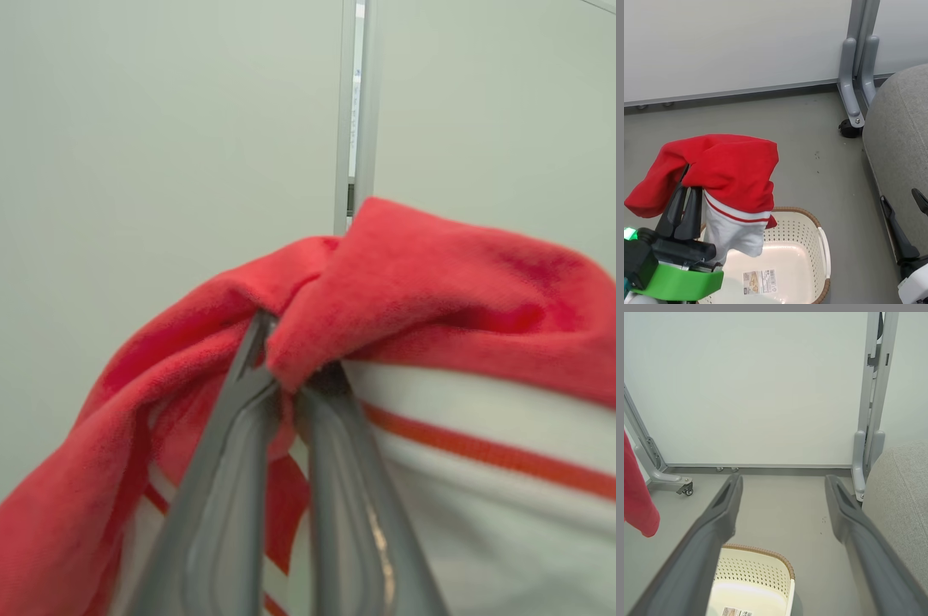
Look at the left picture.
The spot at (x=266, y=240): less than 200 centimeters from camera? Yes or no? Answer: Yes.
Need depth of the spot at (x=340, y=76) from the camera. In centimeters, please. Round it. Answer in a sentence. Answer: Relative to the camera, the spot at (x=340, y=76) sits at a depth of 79 centimeters.
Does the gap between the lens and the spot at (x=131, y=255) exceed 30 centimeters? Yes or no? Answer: Yes.
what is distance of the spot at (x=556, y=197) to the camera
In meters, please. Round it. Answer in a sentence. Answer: In camera coordinates, the spot at (x=556, y=197) has a depth of 1.12 meters.
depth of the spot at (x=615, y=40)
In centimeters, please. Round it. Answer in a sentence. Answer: Relative to the camera, the spot at (x=615, y=40) sits at a depth of 112 centimeters.
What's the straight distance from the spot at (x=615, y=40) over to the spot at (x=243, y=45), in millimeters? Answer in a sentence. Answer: A straight line from the spot at (x=615, y=40) to the spot at (x=243, y=45) would be 1053 millimeters long.
